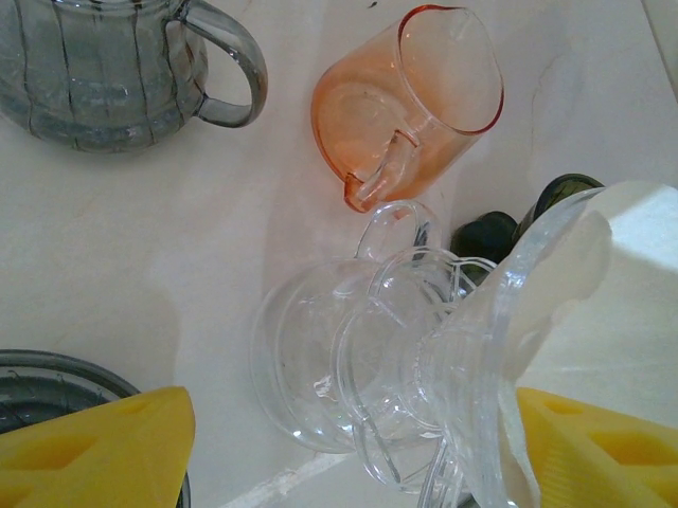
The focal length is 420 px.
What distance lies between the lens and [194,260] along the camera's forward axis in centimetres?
22.5

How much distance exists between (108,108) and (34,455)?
16.0 cm

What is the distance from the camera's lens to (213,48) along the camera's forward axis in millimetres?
254

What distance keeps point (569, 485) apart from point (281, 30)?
0.968ft

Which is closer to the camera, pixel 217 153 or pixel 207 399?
pixel 207 399

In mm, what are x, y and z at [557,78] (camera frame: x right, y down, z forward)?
(223, -178, 421)

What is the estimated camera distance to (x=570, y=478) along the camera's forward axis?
0.066 meters

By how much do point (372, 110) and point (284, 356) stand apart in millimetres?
148

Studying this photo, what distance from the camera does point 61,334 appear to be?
19.1 cm

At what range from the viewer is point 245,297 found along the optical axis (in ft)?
0.767

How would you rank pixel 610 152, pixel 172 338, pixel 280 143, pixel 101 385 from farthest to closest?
pixel 610 152 > pixel 280 143 > pixel 172 338 > pixel 101 385

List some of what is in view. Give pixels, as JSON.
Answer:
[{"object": "dripper", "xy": [350, 361]}]

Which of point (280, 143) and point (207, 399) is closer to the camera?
point (207, 399)

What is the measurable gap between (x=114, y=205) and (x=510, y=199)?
0.966 ft

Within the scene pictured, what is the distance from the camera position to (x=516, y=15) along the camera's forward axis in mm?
409

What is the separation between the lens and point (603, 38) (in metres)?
0.479

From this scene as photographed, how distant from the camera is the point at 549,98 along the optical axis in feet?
1.331

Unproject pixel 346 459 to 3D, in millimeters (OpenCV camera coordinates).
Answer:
(4, 121, 242)
